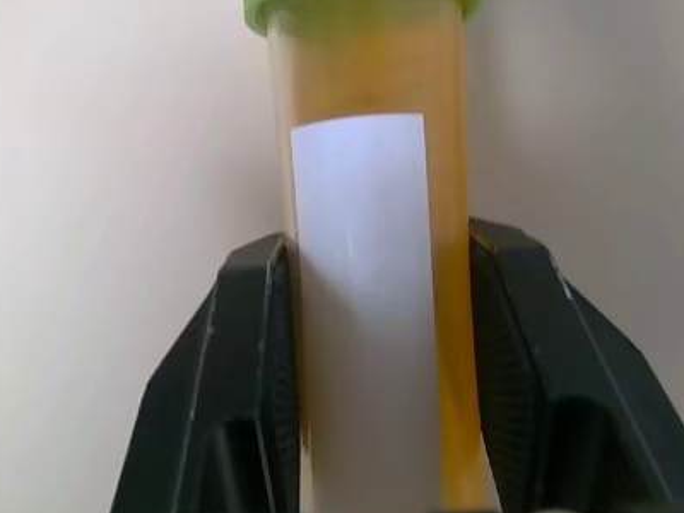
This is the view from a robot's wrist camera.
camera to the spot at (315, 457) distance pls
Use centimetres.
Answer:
8.9 centimetres
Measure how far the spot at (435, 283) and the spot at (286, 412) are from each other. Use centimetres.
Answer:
2.4 centimetres
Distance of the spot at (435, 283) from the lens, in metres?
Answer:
0.084 metres
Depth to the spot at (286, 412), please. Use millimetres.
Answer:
76 millimetres
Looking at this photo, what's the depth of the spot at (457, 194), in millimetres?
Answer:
87 millimetres
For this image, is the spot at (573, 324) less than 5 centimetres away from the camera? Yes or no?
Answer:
no
